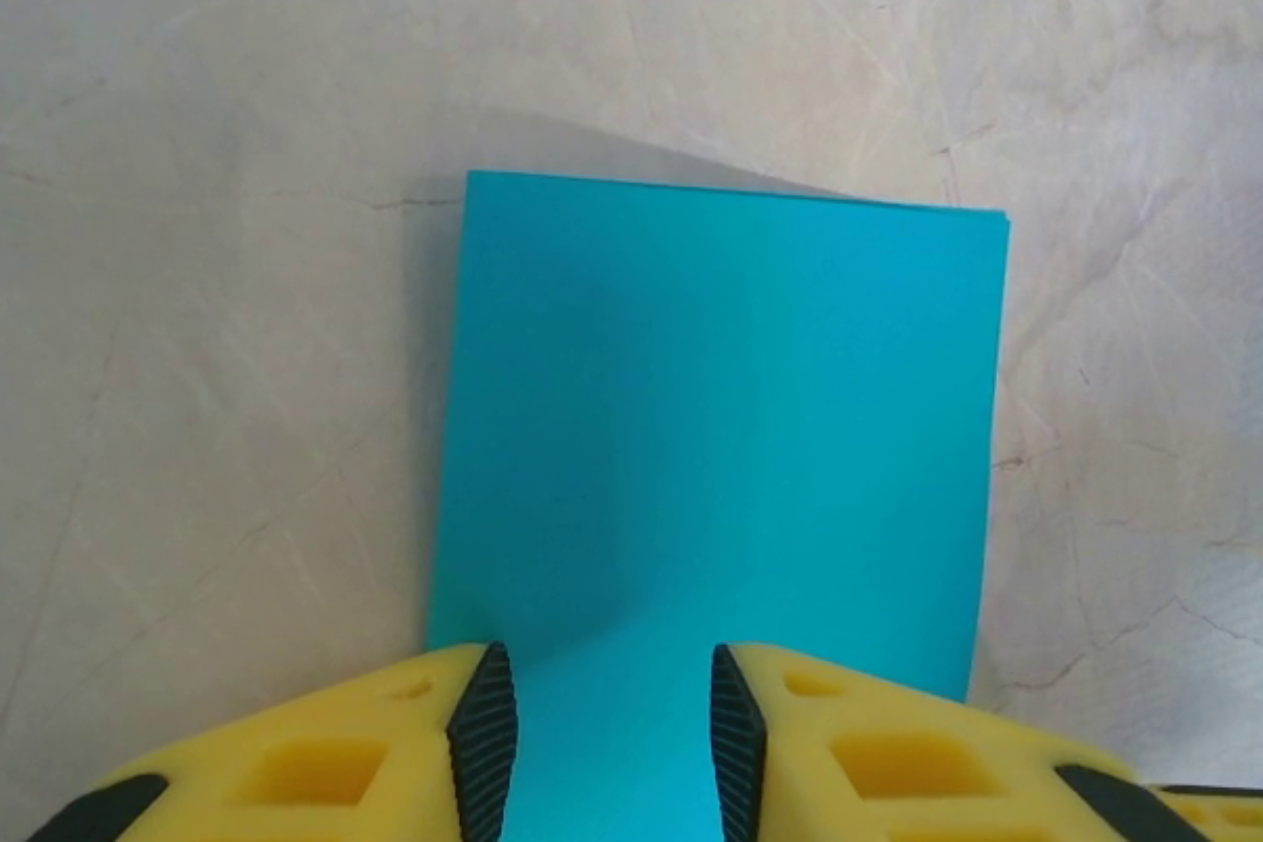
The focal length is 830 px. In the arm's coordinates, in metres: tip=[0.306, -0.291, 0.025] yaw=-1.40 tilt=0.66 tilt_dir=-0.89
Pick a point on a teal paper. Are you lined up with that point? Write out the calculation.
Teal paper: pixel (720, 408)
Going straight down, the gripper lands at: (573, 661)
Gap right in the picture ≈ 0.021 m
Gap up in the picture ≈ 0.029 m
Picture right, in the arm's axes = (cos(yaw), sin(yaw)) = (cos(-1.40), sin(-1.40)) = (0.170, -0.985)
Picture up, in the arm's axes = (-sin(yaw), cos(yaw)) = (0.985, 0.170)
Move = gap right * picture right + gap up * picture up = 0.021 * (0.170, -0.985) + 0.029 * (0.985, 0.170) = (0.032, -0.016) m
Target = tip + move = (0.306, -0.291) + (0.032, -0.016) = (0.338, -0.307) m
Distance to move = sqrt(0.032^2 + (-0.016)^2) = 0.036 m
Lined up (within 0.02 m)? 0.036 >= 0.02, so no
